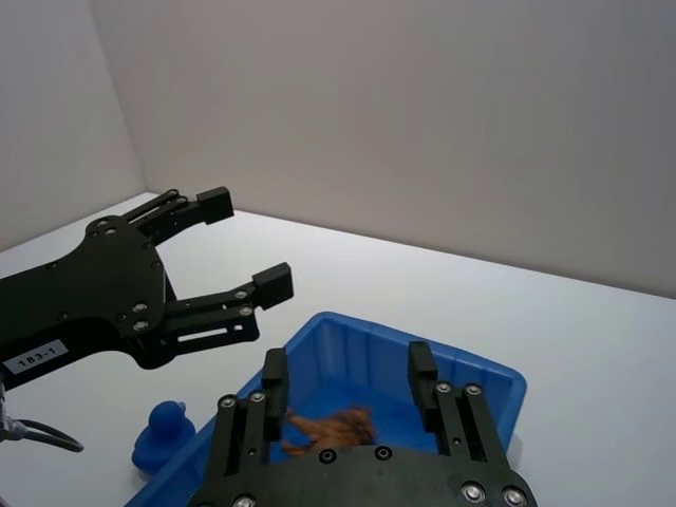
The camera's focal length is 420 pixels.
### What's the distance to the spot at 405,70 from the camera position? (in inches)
19.8 in

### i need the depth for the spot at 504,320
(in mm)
457 mm

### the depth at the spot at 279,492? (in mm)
97 mm

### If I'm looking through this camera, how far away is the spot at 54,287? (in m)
0.172 m

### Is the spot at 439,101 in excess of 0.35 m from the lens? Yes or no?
yes

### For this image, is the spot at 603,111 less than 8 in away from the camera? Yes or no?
no

